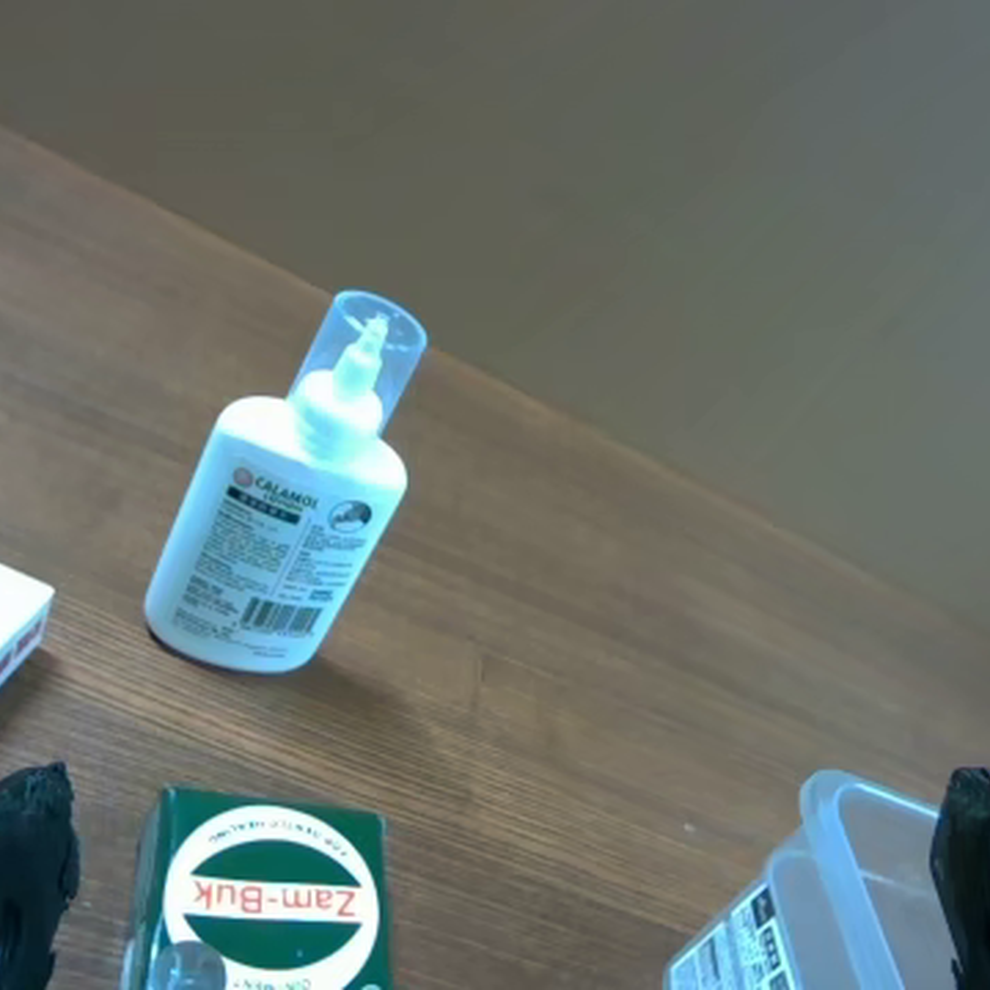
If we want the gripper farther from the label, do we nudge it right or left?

right

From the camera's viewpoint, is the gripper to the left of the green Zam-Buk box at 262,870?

no

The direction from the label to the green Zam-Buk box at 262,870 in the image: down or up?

down

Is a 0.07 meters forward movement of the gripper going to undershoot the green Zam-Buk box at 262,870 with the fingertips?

yes

